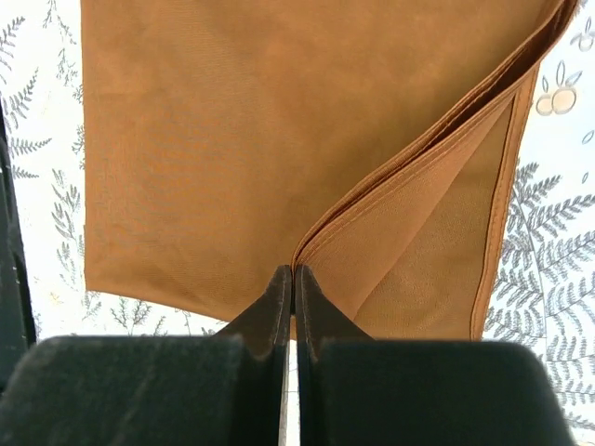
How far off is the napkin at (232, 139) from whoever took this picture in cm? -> 19.9
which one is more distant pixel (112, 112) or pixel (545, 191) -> pixel (112, 112)
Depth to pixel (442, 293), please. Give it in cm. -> 19.1
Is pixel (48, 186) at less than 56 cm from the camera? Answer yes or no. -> Yes
